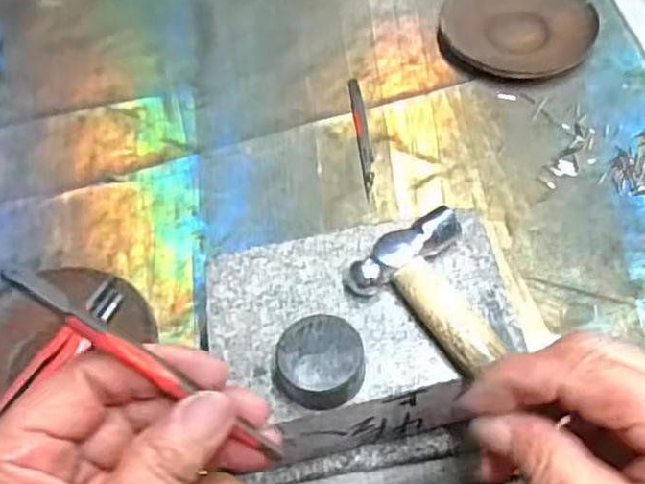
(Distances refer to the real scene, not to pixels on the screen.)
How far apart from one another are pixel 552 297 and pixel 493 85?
7.05 inches

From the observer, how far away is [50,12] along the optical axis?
567 millimetres

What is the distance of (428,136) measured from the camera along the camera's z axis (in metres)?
0.457

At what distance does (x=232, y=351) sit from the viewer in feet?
1.038

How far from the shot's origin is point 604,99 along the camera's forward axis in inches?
18.67

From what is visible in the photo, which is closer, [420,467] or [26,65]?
[420,467]

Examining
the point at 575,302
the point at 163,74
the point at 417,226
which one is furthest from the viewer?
the point at 163,74

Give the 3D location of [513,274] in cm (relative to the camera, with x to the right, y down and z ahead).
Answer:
(11.4, 1.9, 39.3)

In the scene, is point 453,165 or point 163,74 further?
point 163,74

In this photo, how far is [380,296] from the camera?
32.7cm

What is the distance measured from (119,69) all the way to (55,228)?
141mm

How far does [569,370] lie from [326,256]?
170mm

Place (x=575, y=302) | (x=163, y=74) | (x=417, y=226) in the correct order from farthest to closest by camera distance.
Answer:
1. (x=163, y=74)
2. (x=575, y=302)
3. (x=417, y=226)

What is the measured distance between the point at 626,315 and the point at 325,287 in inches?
7.08

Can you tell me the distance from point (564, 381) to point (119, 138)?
0.378 m

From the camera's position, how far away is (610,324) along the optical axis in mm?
371

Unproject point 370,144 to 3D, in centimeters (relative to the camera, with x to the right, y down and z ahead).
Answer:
(3.3, -6.6, 46.1)

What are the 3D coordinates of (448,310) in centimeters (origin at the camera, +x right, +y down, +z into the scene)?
(5.8, 3.1, 30.0)

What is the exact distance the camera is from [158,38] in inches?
21.37

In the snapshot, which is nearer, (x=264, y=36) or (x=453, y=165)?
(x=453, y=165)

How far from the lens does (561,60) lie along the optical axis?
1.622 feet

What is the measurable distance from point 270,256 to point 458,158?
0.167m

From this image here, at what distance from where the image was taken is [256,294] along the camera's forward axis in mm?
335
